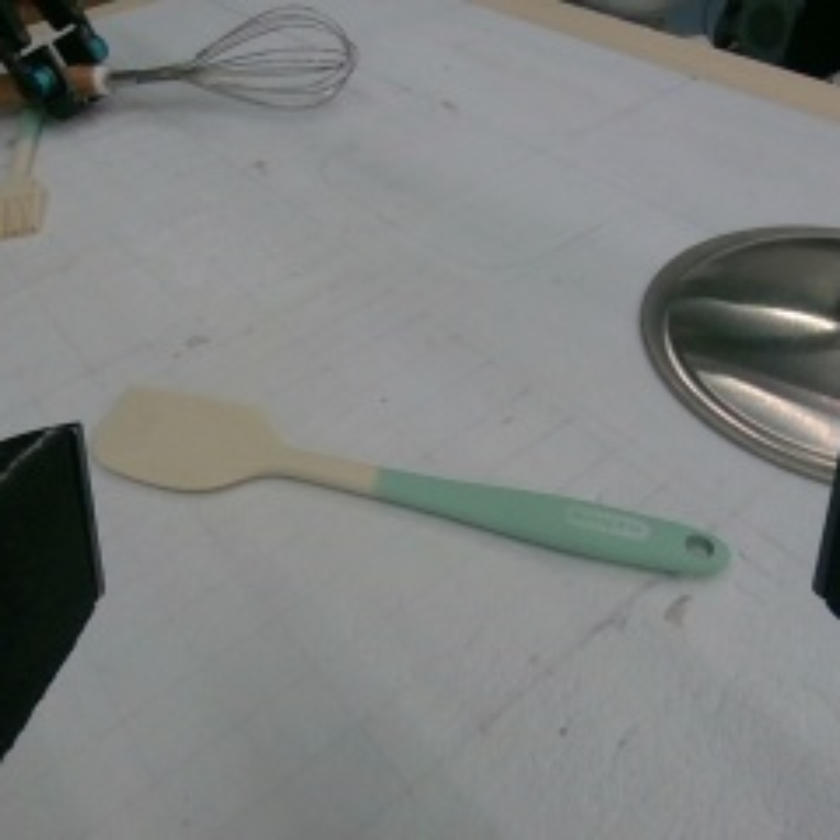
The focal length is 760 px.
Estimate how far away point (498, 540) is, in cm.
22.9
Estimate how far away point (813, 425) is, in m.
0.25
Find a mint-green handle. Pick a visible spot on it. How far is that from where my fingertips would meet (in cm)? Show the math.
Where the fingertips would meet: pixel (434, 462), depth ≈ 11.2 cm
Mint-green handle: pixel (572, 526), depth ≈ 22.3 cm
Forward = object depth - fingertip depth = 22.3 - 11.2 = 11.1 cm
Right of the fingertips ≈ 4.9 cm
Down from the fingertips ≈ 2.5 cm
Distance = √(forward² + right² + down²) = √(11.1² + 4.9² + 2.5²) = 12.4 cm
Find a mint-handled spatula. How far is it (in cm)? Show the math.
Location: (187, 442)
Opposite edges: (97, 428), (687, 526)
Apparent span = √((687 - 97)² + (526 - 428)²) = 598 px
Physical span ≈ 19.9 cm
Depth = focal length × physical span / apparent span = 760 × 19.9 / 598 = 25.3 cm
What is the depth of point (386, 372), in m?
0.28
